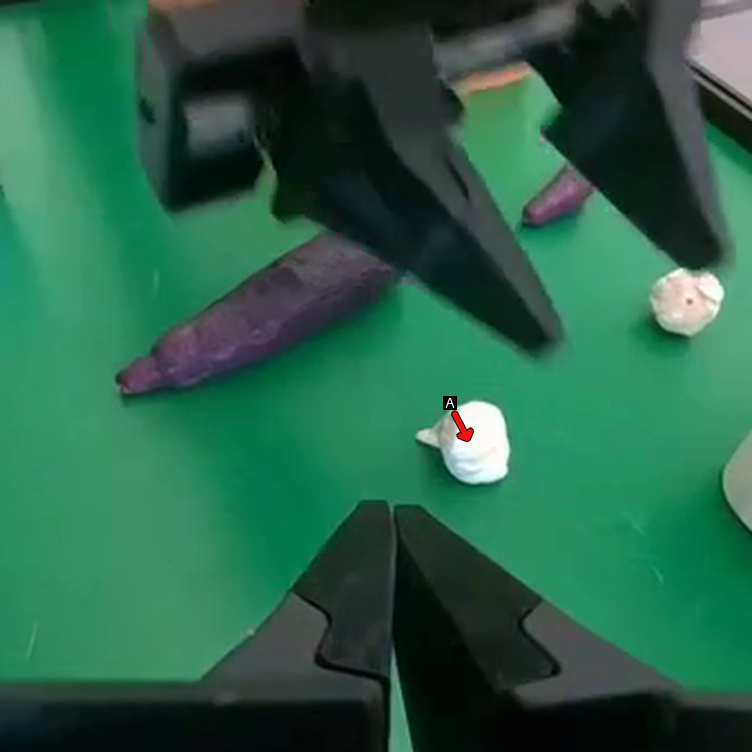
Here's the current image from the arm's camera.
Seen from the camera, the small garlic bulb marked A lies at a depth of 304 mm.
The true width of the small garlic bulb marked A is 38 mm.
